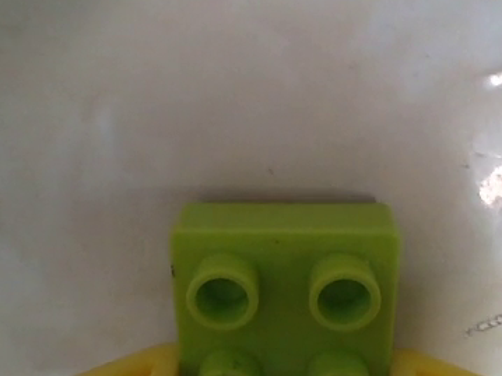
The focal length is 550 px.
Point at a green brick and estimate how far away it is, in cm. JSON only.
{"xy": [285, 287], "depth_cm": 7.6}
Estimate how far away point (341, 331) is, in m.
0.075
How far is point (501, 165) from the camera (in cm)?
8.2
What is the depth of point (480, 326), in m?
0.091
